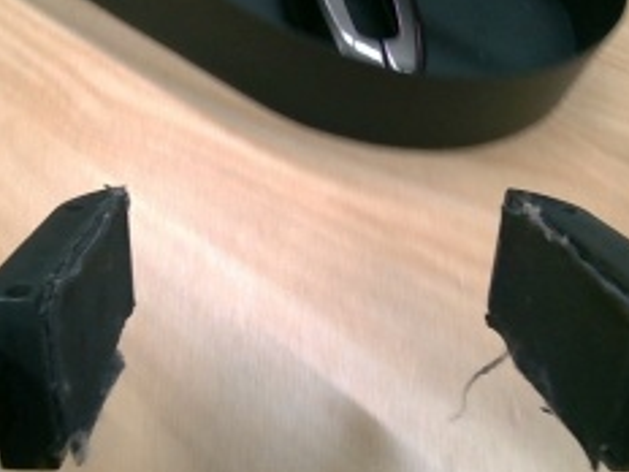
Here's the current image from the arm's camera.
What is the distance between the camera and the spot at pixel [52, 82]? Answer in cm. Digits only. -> 16.5
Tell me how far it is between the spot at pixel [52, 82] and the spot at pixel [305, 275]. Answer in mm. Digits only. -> 94
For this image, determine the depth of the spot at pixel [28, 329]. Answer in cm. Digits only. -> 6.4
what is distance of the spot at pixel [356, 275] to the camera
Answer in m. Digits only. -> 0.150
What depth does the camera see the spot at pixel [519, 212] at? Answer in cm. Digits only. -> 9.4
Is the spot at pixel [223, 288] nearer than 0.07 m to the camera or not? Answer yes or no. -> no
